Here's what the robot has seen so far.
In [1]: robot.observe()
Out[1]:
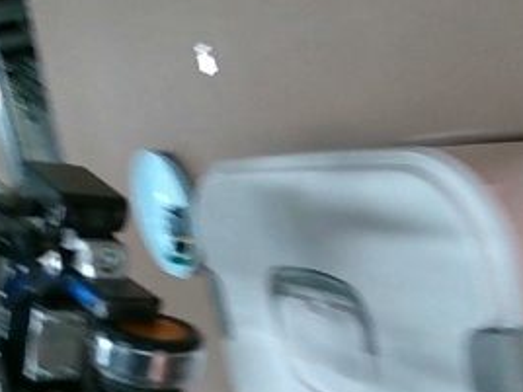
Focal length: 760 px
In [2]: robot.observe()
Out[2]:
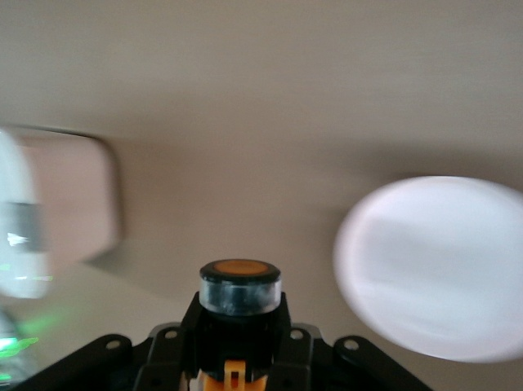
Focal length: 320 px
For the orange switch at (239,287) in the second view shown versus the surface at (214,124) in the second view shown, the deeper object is the surface at (214,124) in the second view shown.
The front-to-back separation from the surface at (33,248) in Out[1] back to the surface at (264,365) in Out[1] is 276 mm.
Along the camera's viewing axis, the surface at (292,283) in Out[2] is 402 mm out.
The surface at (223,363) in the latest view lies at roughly 126 mm from the camera.
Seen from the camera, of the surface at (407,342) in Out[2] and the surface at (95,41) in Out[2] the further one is the surface at (95,41) in Out[2].
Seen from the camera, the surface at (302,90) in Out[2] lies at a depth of 342 mm.
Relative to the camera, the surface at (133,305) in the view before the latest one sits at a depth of 292 mm.
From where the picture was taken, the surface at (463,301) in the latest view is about 302 mm away.
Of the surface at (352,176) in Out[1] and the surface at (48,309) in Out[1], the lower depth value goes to the surface at (48,309) in Out[1].
